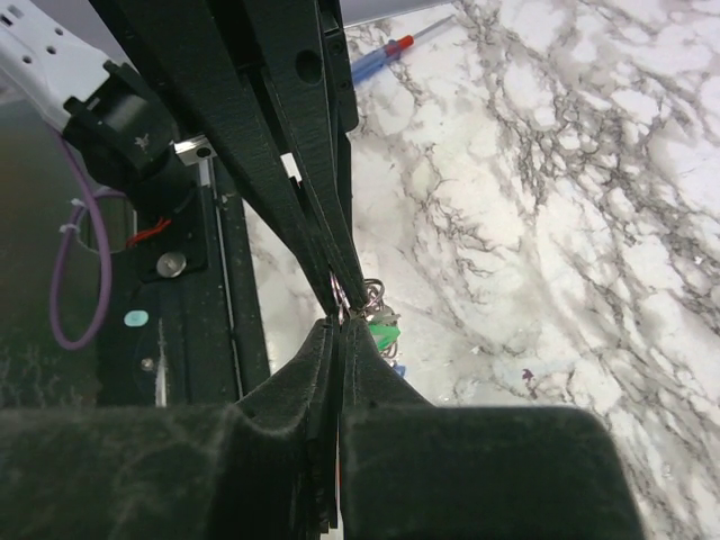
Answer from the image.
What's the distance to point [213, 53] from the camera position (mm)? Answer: About 121 mm.
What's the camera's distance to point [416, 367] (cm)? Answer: About 37.4 cm from the camera.
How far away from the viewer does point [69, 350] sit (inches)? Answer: Point [69, 350] sits about 16.1 in away.
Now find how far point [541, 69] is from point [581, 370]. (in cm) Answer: About 37.3 cm.
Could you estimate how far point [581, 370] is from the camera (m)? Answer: The camera is 0.360 m from point [581, 370].
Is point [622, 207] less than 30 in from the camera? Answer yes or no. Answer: Yes
